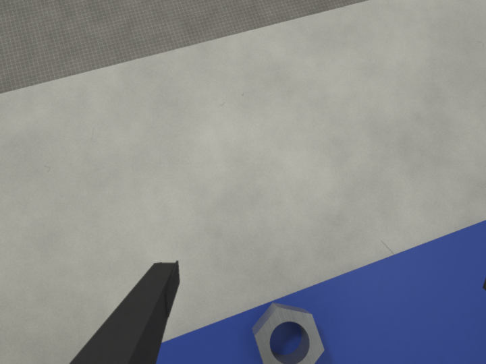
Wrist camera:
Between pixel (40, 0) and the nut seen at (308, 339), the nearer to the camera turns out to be the nut seen at (308, 339).
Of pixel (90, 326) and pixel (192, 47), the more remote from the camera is pixel (192, 47).
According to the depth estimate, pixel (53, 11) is 1162mm from the camera.
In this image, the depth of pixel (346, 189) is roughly 208mm.
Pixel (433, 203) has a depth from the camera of 210mm.
